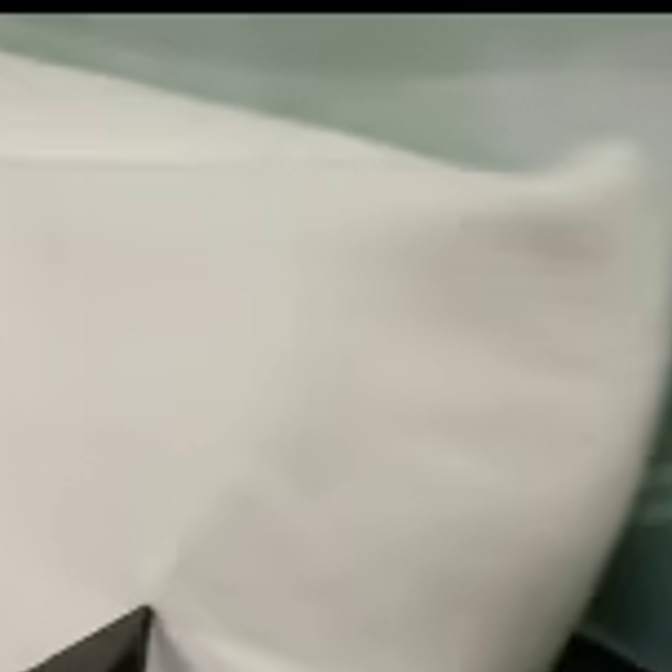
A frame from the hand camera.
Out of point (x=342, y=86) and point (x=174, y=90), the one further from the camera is point (x=174, y=90).
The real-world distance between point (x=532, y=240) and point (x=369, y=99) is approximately three centimetres.
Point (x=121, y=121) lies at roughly twenty centimetres from the camera.
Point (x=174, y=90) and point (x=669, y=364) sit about ten centimetres from each other.
